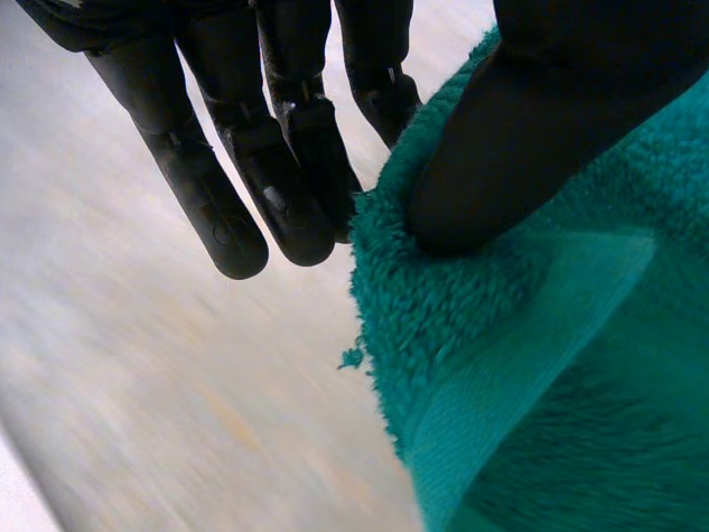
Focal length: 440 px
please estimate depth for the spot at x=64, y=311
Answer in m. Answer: About 0.648 m
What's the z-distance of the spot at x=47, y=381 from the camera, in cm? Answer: About 60.6 cm
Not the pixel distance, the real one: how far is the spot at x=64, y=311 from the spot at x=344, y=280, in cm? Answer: About 42.7 cm
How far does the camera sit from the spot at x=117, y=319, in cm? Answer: About 62.2 cm
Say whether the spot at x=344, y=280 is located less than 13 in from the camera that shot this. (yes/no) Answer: No
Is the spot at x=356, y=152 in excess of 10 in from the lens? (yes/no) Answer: Yes
